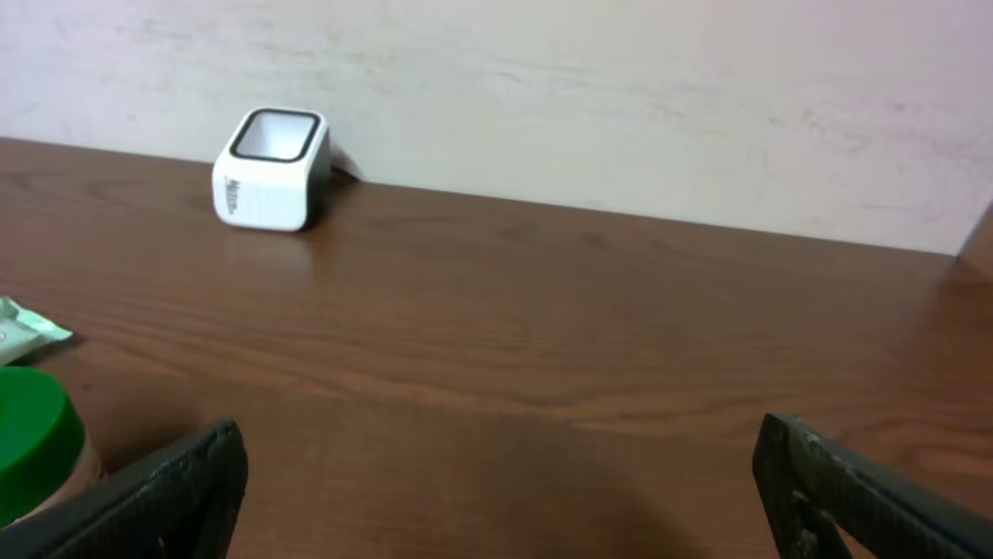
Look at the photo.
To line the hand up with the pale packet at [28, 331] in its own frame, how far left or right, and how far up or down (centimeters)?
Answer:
Left: 29 cm, then down: 9 cm
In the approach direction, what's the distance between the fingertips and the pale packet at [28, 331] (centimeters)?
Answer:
20 cm
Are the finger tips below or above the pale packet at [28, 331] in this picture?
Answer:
Below
